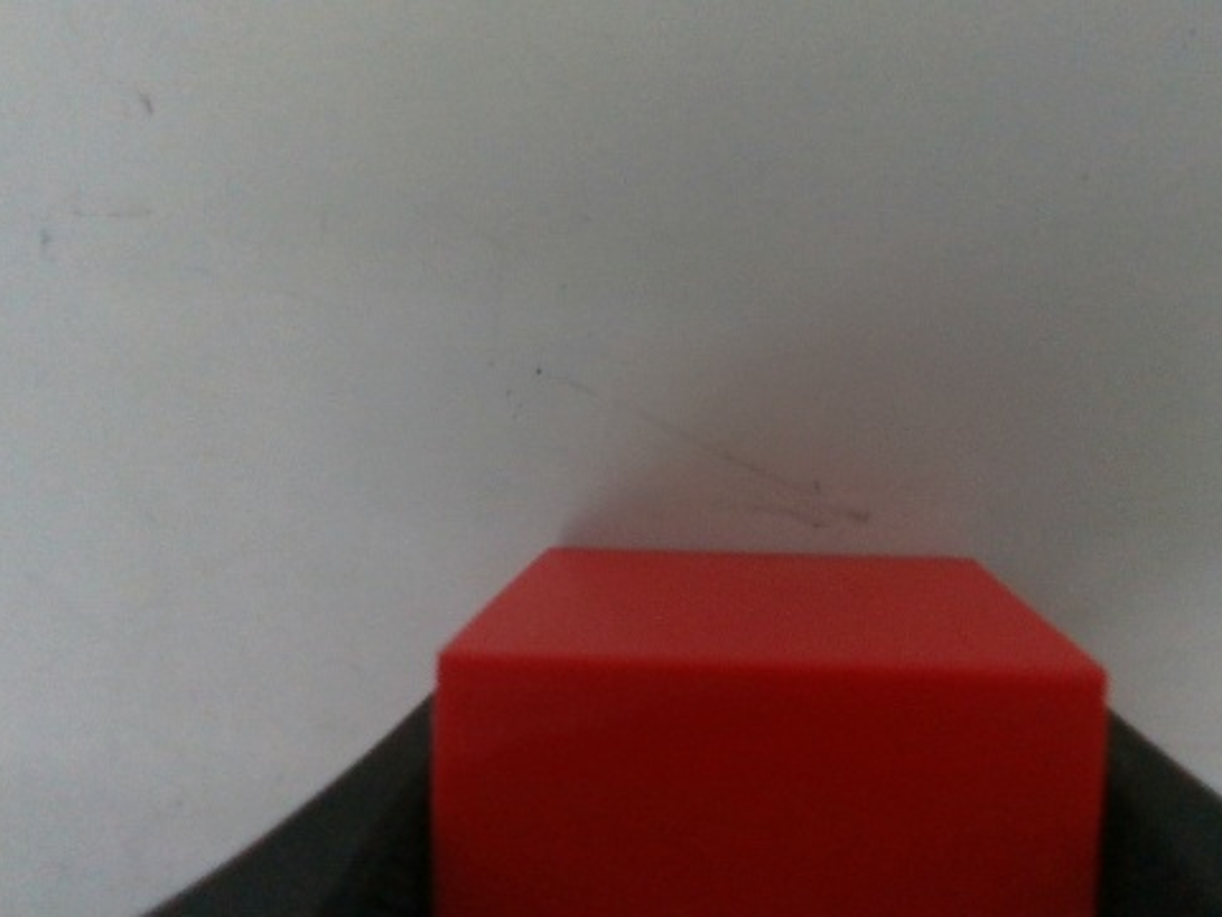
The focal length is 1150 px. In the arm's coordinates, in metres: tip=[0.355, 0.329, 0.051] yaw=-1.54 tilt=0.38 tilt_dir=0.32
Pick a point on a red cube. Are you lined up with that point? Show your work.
Red cube: at (770, 739)
Going straight down, the gripper lands at: (755, 764)
Error right in the picture ≈ 0.003 m
Error up in the picture ≈ 0.010 m
Picture right, in the arm's axes = (cos(yaw), sin(yaw)) = (cos(-1.54), sin(-1.54)) = (0.031, -1.000)
Picture up, in the arm's axes = (-sin(yaw), cos(yaw)) = (1.000, 0.031)
Move = error right × picture right + error up × picture up = 0.003 × (0.031, -1.000) + 0.010 × (1.000, 0.031) = (0.010, -0.003) m
Goal = tip + move = (0.355, 0.329) + (0.010, -0.003) = (0.365, 0.326) m
Length of the move = √(0.010² + (-0.003)²) = 0.010 m
Lined up (within 0.02 m)? 0.010 < 0.02, so yes
